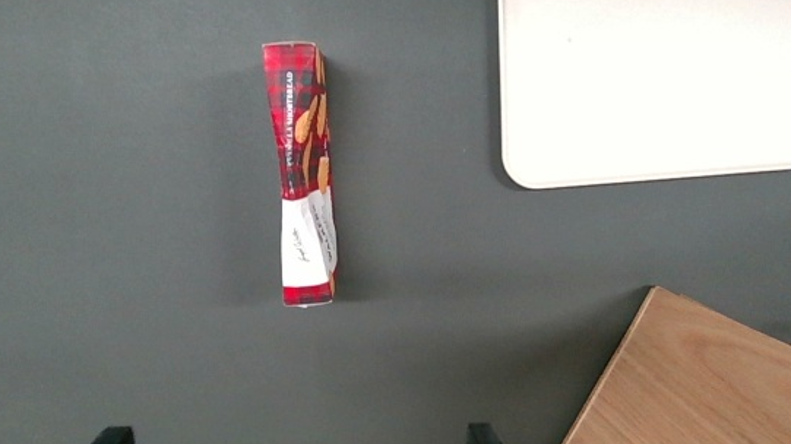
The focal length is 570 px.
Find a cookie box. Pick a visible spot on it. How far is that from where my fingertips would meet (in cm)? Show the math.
Where the fingertips would meet: at (296, 430), depth ≈ 16.3 cm
Cookie box: at (303, 175), depth ≈ 45.1 cm
Ahead = object depth - fingertip depth = 45.1 - 16.3 = 28.8 cm
Right of the fingertips ≈ -1.6 cm
Down from the fingertips ≈ -11.0 cm
Distance = √(ahead² + right² + down²) = √(28.8² + (-1.6)² + (-11.0)²) = 30.9 cm
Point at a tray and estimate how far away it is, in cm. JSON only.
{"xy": [657, 35], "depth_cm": 52.0}
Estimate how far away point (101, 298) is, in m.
0.57
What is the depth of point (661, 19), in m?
0.52
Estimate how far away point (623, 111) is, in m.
0.53
